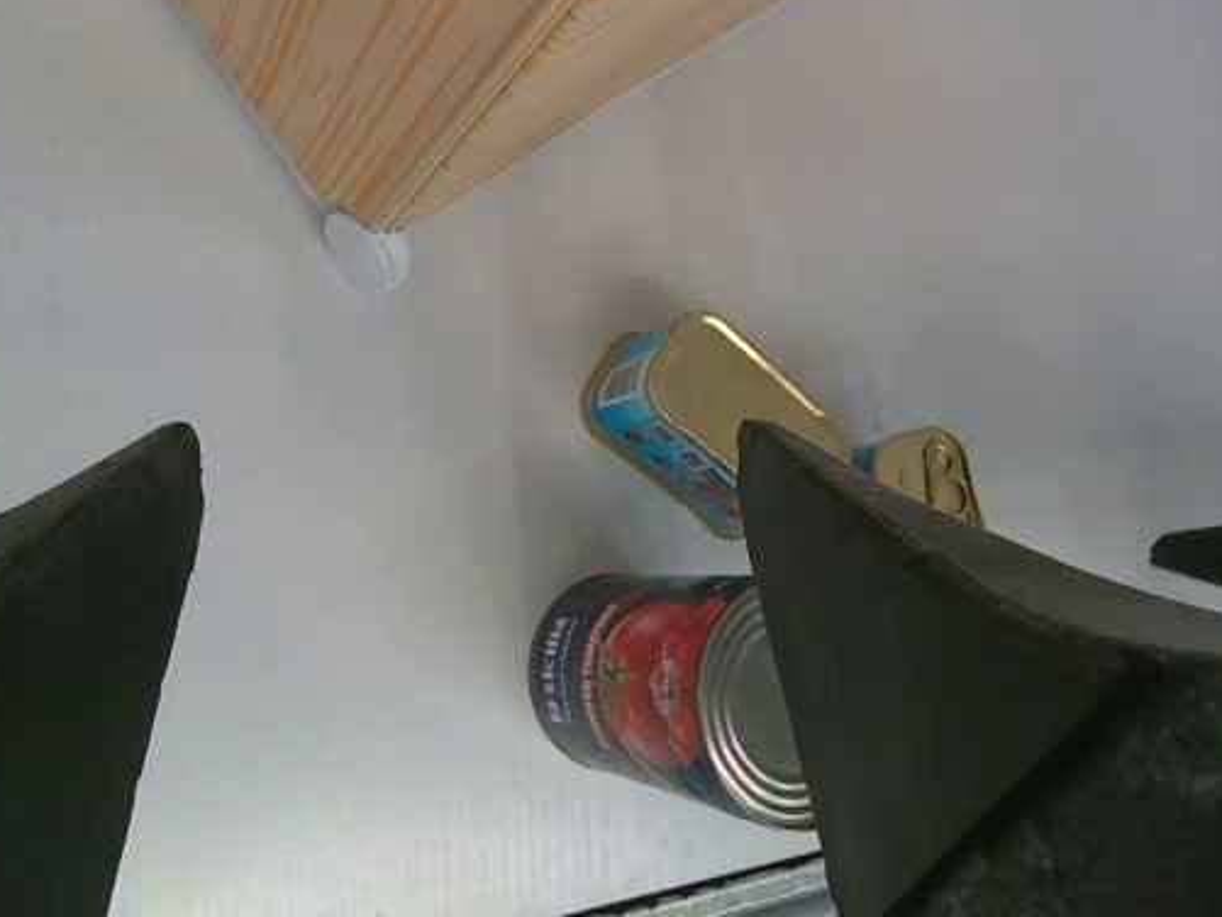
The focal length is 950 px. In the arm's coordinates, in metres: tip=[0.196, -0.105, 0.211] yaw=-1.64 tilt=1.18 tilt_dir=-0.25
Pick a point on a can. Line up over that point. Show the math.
Can: at (654, 686)
Where the gripper would land: (245, 531)
Gap right in the picture ≈ 0.111 m
Gap up in the picture ≈ -0.050 m
Picture right, in the arm's axes = (cos(yaw), sin(yaw)) = (cos(-1.64), sin(-1.64)) = (-0.069, -0.998)
Picture up, in the arm's axes = (-sin(yaw), cos(yaw)) = (0.998, -0.069)
Move = gap right × picture right + gap up × picture up = 0.111 × (-0.069, -0.998) + (-0.050) × (0.998, -0.069) = (-0.058, -0.107) m
New position = tip + move = (0.196, -0.105) + (-0.058, -0.107) = (0.138, -0.212) m
Distance to move = √((-0.058)² + (-0.107)²) = 0.122 m
Already lined up (within 0.02 m)? 0.122 ≥ 0.02, so no
